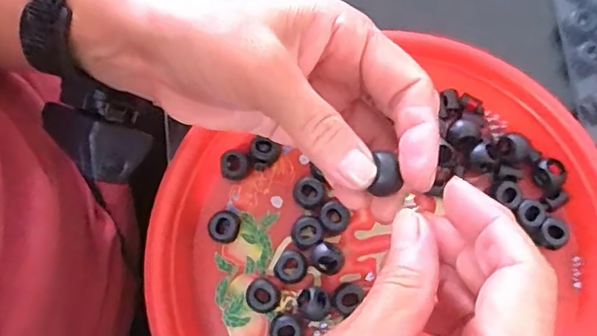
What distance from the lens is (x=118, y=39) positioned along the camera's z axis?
241 millimetres

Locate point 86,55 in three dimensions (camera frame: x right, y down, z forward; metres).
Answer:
(-0.099, -0.052, 0.260)

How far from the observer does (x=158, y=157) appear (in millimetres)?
445

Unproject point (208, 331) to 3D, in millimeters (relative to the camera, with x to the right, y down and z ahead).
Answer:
(-47, 86, 293)

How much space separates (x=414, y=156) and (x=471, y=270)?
0.045 metres

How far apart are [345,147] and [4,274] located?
197 mm

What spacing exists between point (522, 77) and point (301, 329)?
0.178m

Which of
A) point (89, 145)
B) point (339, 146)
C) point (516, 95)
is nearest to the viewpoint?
point (339, 146)

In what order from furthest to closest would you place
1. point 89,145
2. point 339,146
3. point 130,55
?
point 89,145, point 130,55, point 339,146

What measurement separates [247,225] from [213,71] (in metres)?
0.119

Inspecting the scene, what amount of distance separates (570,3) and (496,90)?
0.086 metres

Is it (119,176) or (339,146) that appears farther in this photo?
(119,176)

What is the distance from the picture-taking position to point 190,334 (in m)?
0.289

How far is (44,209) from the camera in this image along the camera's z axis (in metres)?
0.317

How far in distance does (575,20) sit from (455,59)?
0.080 metres

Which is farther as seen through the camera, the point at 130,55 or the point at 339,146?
the point at 130,55

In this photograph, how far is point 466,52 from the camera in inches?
12.07

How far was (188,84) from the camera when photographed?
0.220 m

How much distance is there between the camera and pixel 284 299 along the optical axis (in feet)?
0.986

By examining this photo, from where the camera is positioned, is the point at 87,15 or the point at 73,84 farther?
the point at 73,84

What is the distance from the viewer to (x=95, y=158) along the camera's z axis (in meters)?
0.276

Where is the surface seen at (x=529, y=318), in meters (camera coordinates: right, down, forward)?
(0.063, 0.041, 0.153)

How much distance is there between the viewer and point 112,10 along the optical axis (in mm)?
239
